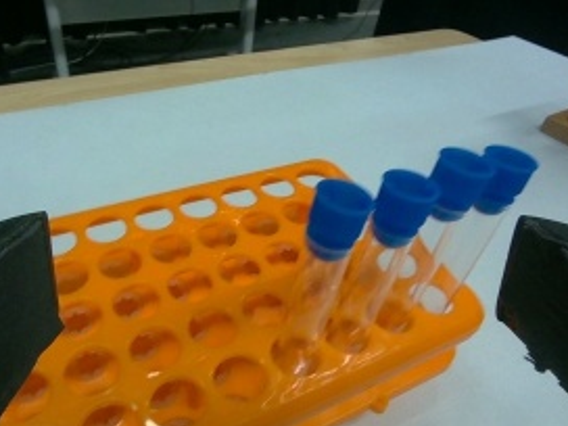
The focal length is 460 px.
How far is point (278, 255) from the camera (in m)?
0.20
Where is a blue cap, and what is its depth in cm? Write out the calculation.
Position in the image: (408, 197)
Opposite edges: (378, 241), (417, 174)
Size in the image = sqrt((417 - 378)^2 + (241 - 174)^2) = 78 px
Physical size ≈ 2.3 cm
Distance from the camera = focal length * physical size / size in the image = 460 * 2.3 / 78 = 13.6 cm
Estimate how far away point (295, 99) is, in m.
0.43
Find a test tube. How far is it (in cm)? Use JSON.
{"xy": [343, 201], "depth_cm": 12.1}
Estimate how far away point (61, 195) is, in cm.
29.6
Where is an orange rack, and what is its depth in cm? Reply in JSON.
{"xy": [157, 385], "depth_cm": 15.2}
